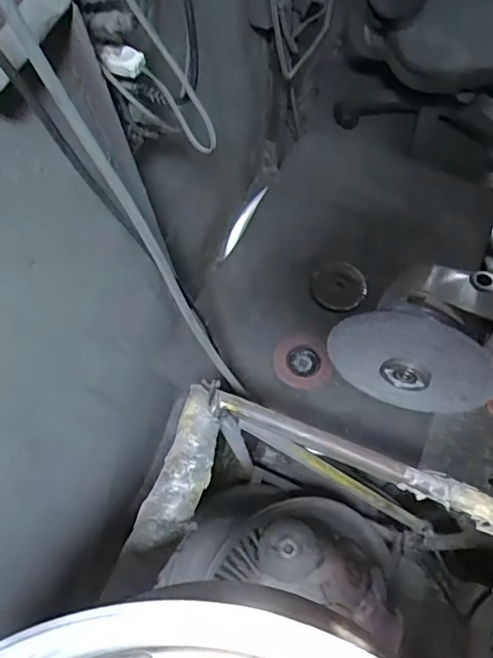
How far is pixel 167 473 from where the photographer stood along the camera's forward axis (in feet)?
1.56

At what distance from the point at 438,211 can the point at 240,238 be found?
13.22 inches

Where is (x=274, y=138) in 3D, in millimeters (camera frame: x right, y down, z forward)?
(70, -487, 1334)

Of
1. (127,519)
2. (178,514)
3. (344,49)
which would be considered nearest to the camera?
(178,514)

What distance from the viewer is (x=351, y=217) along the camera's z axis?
892 millimetres

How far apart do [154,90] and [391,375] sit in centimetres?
40.3

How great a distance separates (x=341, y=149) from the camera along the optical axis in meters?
0.90

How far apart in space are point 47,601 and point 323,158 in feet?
2.77

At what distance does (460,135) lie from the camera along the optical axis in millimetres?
1351

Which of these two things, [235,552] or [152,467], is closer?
[235,552]

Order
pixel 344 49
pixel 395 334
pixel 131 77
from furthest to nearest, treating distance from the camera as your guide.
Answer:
pixel 344 49, pixel 131 77, pixel 395 334

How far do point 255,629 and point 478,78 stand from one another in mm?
1172

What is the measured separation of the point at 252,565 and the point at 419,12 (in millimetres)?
1083

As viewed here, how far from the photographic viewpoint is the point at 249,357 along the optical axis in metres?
0.83

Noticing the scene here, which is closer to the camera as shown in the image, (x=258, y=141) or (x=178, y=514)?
(x=178, y=514)

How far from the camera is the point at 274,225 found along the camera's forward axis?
903 millimetres

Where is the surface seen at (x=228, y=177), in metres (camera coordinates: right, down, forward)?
(-0.041, -0.341, 1.179)

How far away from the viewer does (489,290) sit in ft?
1.02

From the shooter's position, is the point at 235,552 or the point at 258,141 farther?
the point at 258,141

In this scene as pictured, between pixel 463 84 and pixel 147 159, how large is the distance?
0.71m

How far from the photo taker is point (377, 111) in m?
1.38

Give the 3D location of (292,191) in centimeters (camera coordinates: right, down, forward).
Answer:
(8.0, -23.8, 90.8)

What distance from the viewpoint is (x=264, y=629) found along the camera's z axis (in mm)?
253
